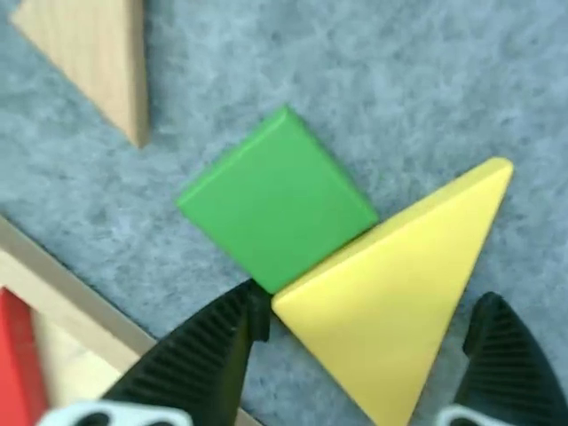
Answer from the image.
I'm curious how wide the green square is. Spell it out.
Thirty-four millimetres

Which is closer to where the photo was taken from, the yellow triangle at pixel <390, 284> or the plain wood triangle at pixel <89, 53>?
The plain wood triangle

